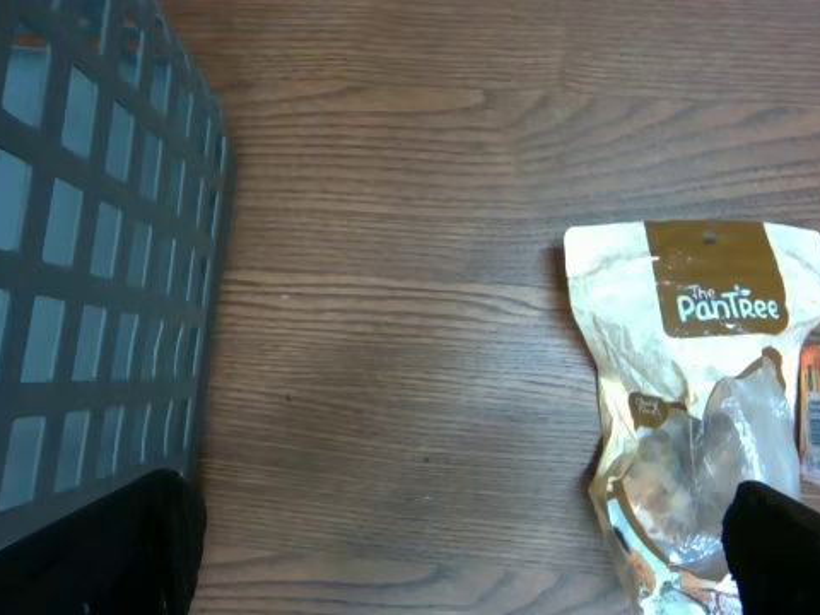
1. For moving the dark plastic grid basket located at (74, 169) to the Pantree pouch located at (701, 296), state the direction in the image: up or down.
down
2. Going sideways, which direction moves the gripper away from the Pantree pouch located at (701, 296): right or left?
left
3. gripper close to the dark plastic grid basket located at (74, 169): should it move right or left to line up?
left
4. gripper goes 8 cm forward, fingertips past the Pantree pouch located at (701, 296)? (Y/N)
N
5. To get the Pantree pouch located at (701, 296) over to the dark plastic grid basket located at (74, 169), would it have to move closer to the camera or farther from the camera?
closer
